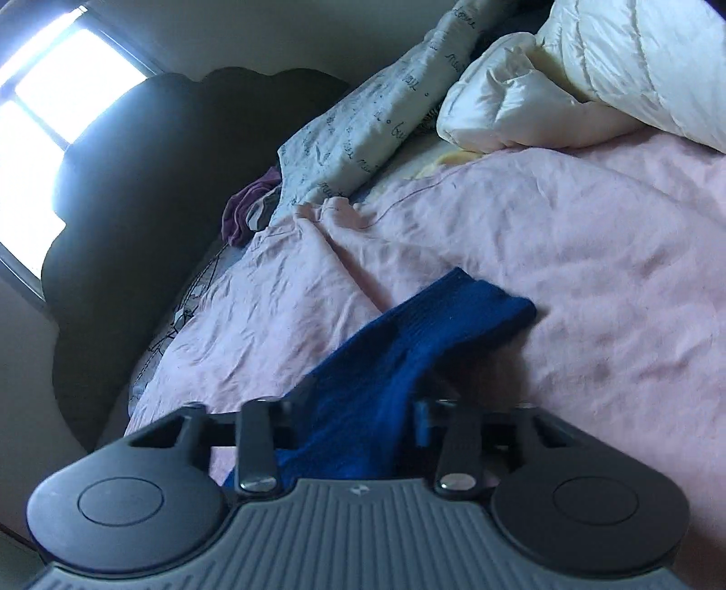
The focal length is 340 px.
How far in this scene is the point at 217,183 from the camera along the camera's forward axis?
122.8cm

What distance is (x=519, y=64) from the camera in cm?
18.8

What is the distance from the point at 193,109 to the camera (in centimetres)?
113.1

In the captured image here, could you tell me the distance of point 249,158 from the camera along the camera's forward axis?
4.246 ft

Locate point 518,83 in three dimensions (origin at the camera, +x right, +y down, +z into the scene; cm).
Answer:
(11.4, -16.2, 19.2)

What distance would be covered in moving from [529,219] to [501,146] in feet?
0.336

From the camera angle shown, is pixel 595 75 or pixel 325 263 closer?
pixel 595 75

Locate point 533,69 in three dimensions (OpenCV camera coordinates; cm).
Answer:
(12.7, -17.5, 18.5)

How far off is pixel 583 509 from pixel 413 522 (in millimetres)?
31

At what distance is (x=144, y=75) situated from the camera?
102.8cm

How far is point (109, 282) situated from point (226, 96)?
920 millimetres

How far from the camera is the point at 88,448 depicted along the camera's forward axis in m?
0.922

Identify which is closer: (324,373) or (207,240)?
(324,373)

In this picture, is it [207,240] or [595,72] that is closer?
[595,72]

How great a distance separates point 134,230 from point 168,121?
0.474 m

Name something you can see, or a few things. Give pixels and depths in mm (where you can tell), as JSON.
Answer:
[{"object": "printed pillow cover", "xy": [363, 123], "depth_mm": 443}, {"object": "dark headboard", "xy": [137, 204], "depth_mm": 1045}, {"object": "purple cloth", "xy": [248, 204], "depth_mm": 773}, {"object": "white duvet", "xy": [613, 68]}]

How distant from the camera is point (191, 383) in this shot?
307 mm

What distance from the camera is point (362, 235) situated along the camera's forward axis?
289 millimetres
